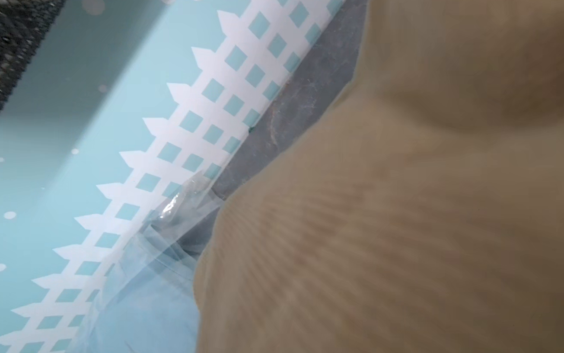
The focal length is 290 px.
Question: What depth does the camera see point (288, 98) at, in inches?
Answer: 18.5 in

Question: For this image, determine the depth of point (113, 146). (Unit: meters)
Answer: 0.401 m

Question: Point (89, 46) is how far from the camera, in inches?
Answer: 12.5 in

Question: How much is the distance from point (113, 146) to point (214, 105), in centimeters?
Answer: 16.0 cm

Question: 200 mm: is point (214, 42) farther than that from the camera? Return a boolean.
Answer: True

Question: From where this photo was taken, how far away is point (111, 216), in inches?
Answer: 18.4 in

